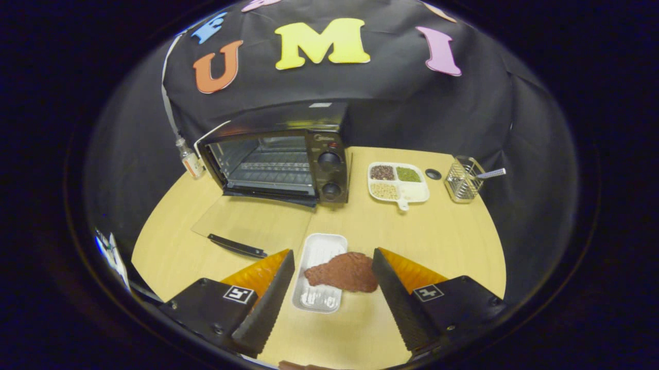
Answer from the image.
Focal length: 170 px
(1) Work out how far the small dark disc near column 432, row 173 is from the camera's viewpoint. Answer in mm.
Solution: 459 mm.
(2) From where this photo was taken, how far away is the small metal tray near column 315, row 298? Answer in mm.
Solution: 202 mm.
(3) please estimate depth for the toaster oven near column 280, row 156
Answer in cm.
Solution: 47.5 cm.
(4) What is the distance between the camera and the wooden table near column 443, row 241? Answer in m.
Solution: 0.282 m.
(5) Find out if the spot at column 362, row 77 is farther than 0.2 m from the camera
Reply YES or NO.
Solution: YES.
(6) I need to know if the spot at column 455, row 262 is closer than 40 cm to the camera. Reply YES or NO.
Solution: YES.
